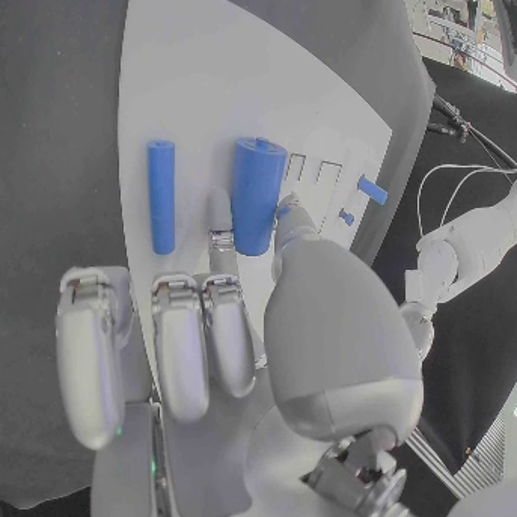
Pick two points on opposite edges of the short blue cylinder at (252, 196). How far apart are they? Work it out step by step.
Physical size ~ 2.9 cm
Edges: (231, 193), (277, 201)
Size in the image = sqrt((277 - 231)**2 + (201 - 193)**2) = 47 px
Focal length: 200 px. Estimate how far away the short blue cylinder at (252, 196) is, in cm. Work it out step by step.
Depth = focal length * physical size / size in the image = 200 * 2.9 / 47 = 12.3 cm
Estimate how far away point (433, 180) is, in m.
0.647
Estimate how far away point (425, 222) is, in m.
0.689
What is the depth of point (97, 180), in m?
0.082
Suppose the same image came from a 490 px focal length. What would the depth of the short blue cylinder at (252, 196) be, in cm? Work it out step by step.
Depth = focal length * physical size / size in the image = 490 * 2.9 / 47 = 30.2 cm
